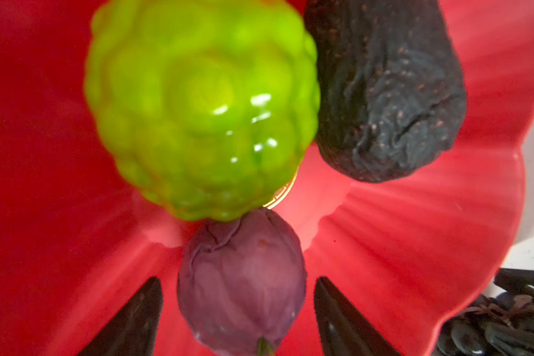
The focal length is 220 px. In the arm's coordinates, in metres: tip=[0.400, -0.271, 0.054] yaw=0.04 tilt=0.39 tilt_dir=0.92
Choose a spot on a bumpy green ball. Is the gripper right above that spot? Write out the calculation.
Bumpy green ball: pixel (201, 87)
Going straight down, the gripper lands at: (236, 291)
Gap right in the picture ≈ -0.016 m
Gap up in the picture ≈ 0.073 m
Picture right, in the arm's axes = (cos(yaw), sin(yaw)) = (cos(0.04), sin(0.04)) = (0.999, 0.040)
Picture up, in the arm's axes = (-sin(yaw), cos(yaw)) = (-0.040, 0.999)
Move = gap right × picture right + gap up × picture up = -0.016 × (0.999, 0.040) + 0.073 × (-0.040, 0.999) = (-0.019, 0.072) m
Goal = tip + move = (0.400, -0.271) + (-0.019, 0.072) = (0.381, -0.199) m
Length of the move = √((-0.019)² + 0.072²) = 0.074 m
Lined up (within 0.02 m)? 0.074 ≥ 0.02, so no
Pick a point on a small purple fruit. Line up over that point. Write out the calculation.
Small purple fruit: pixel (241, 286)
Going straight down, the gripper lands at: (236, 291)
Gap right in the picture ≈ -0.001 m
Gap up in the picture ≈ 0.011 m
Picture right, in the arm's axes = (cos(yaw), sin(yaw)) = (cos(0.04), sin(0.04)) = (0.999, 0.040)
Picture up, in the arm's axes = (-sin(yaw), cos(yaw)) = (-0.040, 0.999)
Move = gap right × picture right + gap up × picture up = -0.001 × (0.999, 0.040) + 0.011 × (-0.040, 0.999) = (-0.001, 0.011) m
Goal = tip + move = (0.400, -0.271) + (-0.001, 0.011) = (0.399, -0.260) m
Length of the move = √((-0.001)² + 0.011²) = 0.011 m
Lined up already (within 0.02 m)? 0.011 < 0.02, so yes
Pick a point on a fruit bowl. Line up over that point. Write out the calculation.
Fruit bowl: pixel (45, 241)
Going straight down, the gripper lands at: (236, 291)
Gap right in the picture ≈ -0.074 m
Gap up in the picture ≈ 0.024 m
Picture right, in the arm's axes = (cos(yaw), sin(yaw)) = (cos(0.04), sin(0.04)) = (0.999, 0.040)
Picture up, in the arm's axes = (-sin(yaw), cos(yaw)) = (-0.040, 0.999)
Move = gap right × picture right + gap up × picture up = -0.074 × (0.999, 0.040) + 0.024 × (-0.040, 0.999) = (-0.075, 0.021) m
Goal = tip + move = (0.400, -0.271) + (-0.075, 0.021) = (0.325, -0.250) m
Length of the move = √((-0.075)² + 0.021²) = 0.078 m
Lined up already (within 0.02 m)? 0.078 ≥ 0.02, so no
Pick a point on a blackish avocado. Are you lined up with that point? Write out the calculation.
Blackish avocado: pixel (392, 112)
Going straight down, the gripper lands at: (236, 291)
Gap right in the picture ≈ 0.053 m
Gap up in the picture ≈ 0.070 m
Picture right, in the arm's axes = (cos(yaw), sin(yaw)) = (cos(0.04), sin(0.04)) = (0.999, 0.040)
Picture up, in the arm's axes = (-sin(yaw), cos(yaw)) = (-0.040, 0.999)
Move = gap right × picture right + gap up × picture up = 0.053 × (0.999, 0.040) + 0.070 × (-0.040, 0.999) = (0.050, 0.072) m
Goal = tip + move = (0.400, -0.271) + (0.050, 0.072) = (0.450, -0.199) m
Length of the move = √(0.050² + 0.072²) = 0.088 m
Lined up (within 0.02 m)? 0.088 ≥ 0.02, so no
